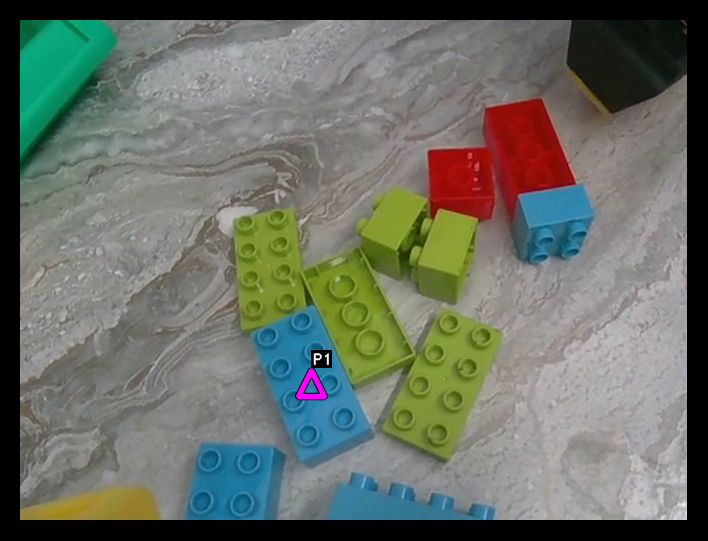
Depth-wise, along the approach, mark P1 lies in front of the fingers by 0.131 m.
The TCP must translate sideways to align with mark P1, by 0.051 m to the left.
